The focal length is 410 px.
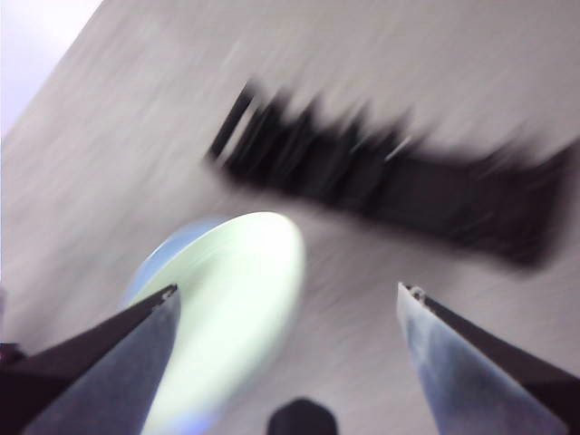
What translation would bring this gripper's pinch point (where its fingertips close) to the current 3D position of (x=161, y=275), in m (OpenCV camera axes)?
(-0.142, 0.037, 0.297)

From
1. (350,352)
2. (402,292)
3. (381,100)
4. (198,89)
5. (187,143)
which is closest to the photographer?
(402,292)

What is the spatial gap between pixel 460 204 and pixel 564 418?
1.380ft

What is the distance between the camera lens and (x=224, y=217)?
1.876ft

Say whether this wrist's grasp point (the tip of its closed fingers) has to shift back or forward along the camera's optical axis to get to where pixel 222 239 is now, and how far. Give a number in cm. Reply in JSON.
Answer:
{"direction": "forward", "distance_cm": 31.0}

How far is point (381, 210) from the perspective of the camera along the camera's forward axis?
485 mm

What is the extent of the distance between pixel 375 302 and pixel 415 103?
0.273 meters

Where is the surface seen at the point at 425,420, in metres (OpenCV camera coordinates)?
(0.124, 0.198, 0.399)

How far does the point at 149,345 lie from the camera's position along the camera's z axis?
10.4 cm

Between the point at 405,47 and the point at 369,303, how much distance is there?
1.224 ft

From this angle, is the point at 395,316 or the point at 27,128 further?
the point at 27,128

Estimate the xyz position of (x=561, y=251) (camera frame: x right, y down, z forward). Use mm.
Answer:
(269, 36, 418)

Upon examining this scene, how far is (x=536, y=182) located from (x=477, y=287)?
130mm

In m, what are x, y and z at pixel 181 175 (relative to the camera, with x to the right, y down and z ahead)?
(-0.178, -0.063, 0.630)

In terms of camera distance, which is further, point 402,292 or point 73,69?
point 73,69

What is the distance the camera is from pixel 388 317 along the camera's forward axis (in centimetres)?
44.8

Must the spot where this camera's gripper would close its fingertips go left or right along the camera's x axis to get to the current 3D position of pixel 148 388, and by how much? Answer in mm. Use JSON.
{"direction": "left", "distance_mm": 38}

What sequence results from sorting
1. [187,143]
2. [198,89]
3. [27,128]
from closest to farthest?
[187,143]
[198,89]
[27,128]

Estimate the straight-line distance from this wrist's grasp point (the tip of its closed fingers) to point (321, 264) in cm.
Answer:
36.6

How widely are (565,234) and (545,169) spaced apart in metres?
0.071

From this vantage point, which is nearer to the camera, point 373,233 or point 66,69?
point 373,233

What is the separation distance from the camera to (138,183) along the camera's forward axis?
2.136 ft

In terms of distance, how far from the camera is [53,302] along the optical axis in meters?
0.603

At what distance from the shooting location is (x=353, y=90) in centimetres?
59.1

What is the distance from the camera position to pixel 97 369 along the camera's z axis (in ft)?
0.268

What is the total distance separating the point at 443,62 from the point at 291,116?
0.221 meters

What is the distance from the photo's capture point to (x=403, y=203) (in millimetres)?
487
